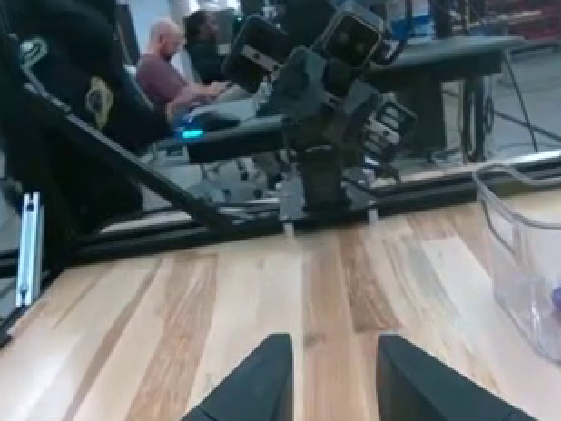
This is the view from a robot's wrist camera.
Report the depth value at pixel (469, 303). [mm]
Approximately 494 millimetres.

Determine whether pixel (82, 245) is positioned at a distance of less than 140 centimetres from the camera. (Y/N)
Y

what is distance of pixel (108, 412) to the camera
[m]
The depth is 0.432 metres.

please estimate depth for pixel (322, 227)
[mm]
Estimated at 746 millimetres.

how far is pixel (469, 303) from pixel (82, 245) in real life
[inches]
My estimate is 21.0 inches.

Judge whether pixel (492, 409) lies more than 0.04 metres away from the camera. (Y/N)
Y

